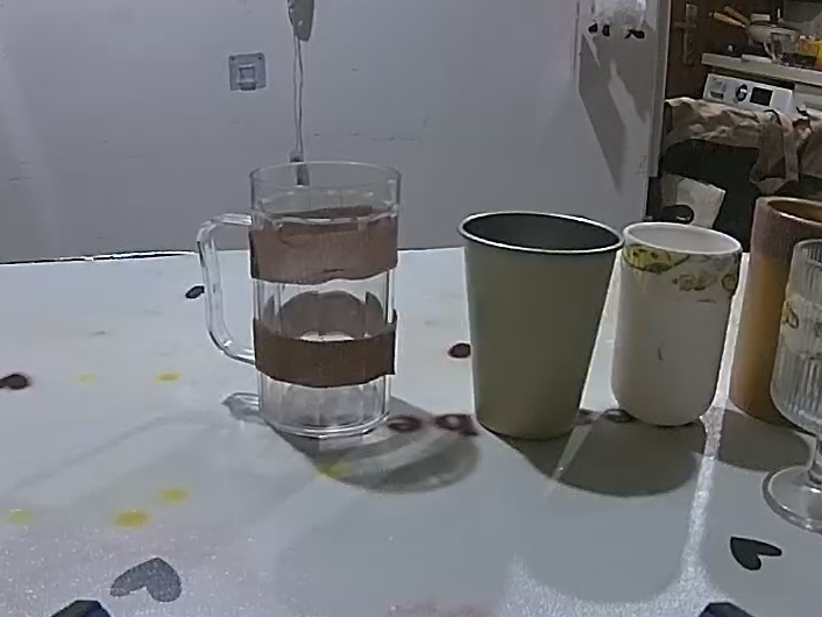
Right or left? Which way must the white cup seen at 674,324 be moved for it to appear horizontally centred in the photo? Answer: Left.
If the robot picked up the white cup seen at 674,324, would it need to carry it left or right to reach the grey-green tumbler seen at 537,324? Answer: Left.
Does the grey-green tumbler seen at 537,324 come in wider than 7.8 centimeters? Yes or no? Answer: No.
